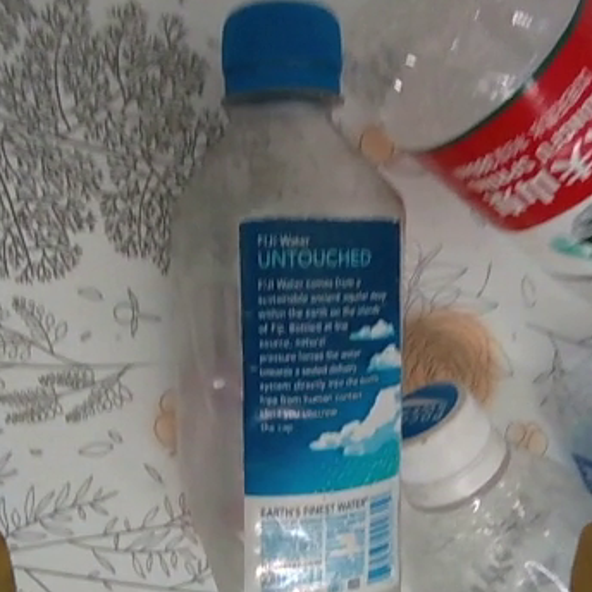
> Is it untrue that the blue cap at (x=283, y=52) is not right of the red-labelled bottle at (x=544, y=100)? Format: JSON
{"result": "no"}
> Along the camera's left-right direction, which way would the blue cap at (x=283, y=52) have to move to get farther from the red-labelled bottle at (x=544, y=100): left or right? Format: JSON
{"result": "left"}
